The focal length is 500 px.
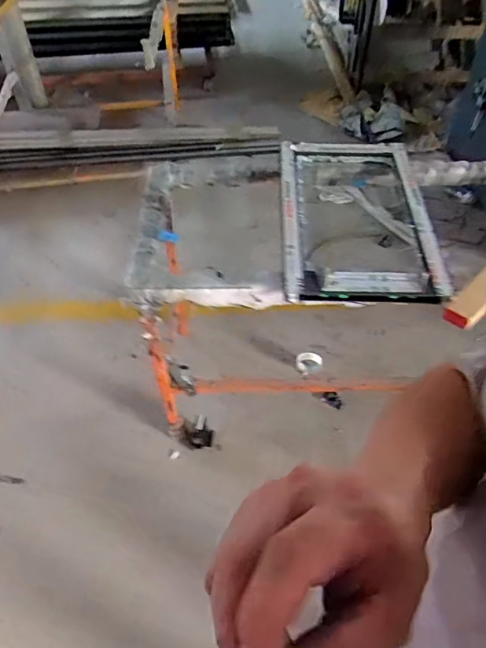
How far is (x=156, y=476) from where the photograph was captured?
154.0cm

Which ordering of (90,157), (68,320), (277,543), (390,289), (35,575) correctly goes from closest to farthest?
(277,543) < (390,289) < (35,575) < (68,320) < (90,157)

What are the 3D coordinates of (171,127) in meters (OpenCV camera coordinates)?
(-0.374, -1.021, 2.580)

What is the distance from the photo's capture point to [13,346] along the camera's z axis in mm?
1881

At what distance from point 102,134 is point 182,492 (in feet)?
6.37

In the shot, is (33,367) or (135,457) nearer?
(135,457)

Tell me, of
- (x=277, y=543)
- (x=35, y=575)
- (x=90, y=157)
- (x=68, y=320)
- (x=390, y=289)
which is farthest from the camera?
(x=90, y=157)

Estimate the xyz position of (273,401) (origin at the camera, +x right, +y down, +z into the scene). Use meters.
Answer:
(0.105, 0.267, 1.712)

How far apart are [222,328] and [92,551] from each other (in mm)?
825

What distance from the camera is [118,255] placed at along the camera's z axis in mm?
2044

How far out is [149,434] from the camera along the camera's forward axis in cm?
166.6

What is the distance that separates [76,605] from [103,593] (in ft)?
0.25

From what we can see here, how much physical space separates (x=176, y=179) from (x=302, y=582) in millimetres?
1400

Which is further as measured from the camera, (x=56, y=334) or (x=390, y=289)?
(x=56, y=334)

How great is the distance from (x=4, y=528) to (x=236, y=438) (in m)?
0.74

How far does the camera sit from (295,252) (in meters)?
1.13

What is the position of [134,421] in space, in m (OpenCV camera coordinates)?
(-0.371, 0.334, 1.689)

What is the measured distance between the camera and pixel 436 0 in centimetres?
235.1

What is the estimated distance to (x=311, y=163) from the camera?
4.612 ft

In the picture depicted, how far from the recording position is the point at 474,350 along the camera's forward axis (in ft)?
6.26

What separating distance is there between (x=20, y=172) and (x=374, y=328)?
1.89 metres

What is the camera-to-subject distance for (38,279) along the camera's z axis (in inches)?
82.72

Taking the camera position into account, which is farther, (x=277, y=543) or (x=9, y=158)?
(x=9, y=158)
